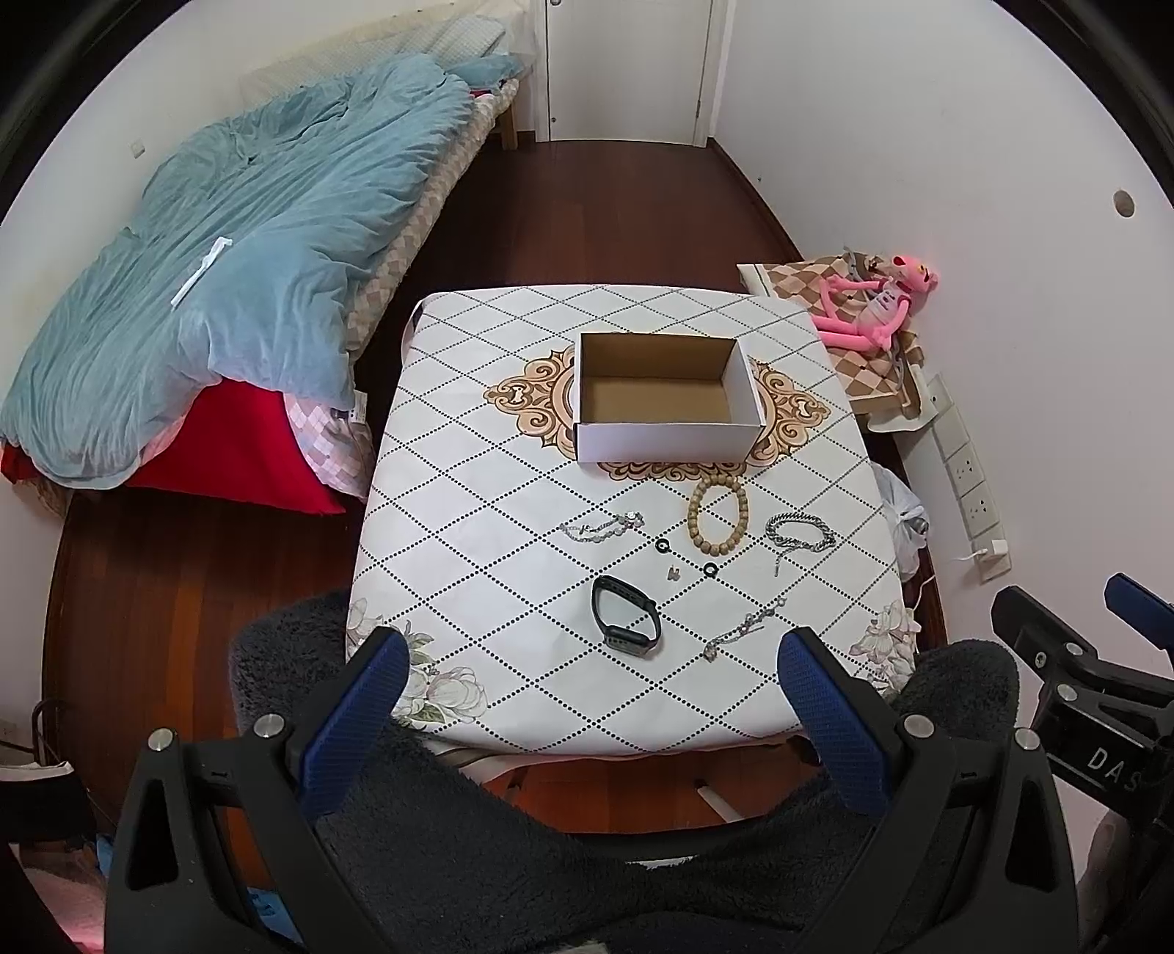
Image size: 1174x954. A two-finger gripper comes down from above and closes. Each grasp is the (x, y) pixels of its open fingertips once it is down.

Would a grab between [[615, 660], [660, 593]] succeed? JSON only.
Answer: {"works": true}

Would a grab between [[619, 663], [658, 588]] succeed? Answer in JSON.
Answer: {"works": true}

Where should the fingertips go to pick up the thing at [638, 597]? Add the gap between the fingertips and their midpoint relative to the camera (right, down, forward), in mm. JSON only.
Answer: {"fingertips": [[591, 649], [655, 584]], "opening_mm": 80, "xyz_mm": [28, 102, 378]}

